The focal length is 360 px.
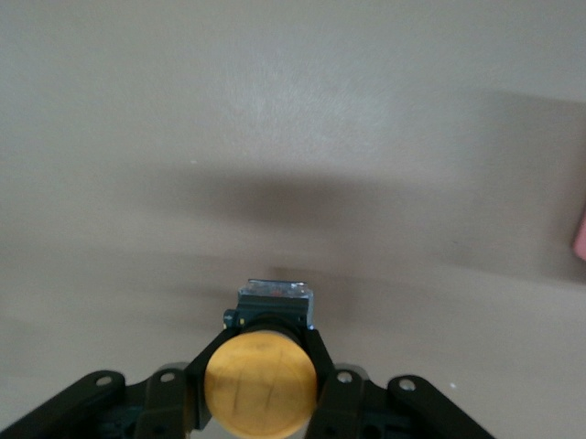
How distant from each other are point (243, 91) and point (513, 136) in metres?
0.168

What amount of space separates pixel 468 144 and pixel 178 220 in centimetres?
19.0

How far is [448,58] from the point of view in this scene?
0.208 meters

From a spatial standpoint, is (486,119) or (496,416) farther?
(496,416)

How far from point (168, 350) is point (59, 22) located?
221 mm

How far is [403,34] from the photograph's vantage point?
0.206m

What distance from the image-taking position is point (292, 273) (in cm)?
23.6

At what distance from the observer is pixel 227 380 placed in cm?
11.5

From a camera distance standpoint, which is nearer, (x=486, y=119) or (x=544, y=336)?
(x=486, y=119)

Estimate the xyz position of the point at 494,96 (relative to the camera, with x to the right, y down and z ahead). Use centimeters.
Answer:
(12.0, -7.5, 21.1)

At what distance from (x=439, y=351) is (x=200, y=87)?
9.29 inches

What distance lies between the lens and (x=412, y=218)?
0.745 ft

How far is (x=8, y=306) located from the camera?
9.72 inches

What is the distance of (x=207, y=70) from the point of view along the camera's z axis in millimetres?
213

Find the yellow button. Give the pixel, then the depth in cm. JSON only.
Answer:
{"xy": [261, 386], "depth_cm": 11.4}

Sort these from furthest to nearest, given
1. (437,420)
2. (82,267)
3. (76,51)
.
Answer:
1. (82,267)
2. (76,51)
3. (437,420)

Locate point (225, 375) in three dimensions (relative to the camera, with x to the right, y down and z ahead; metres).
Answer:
(-0.023, 0.050, 0.115)

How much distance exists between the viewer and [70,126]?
0.222 meters
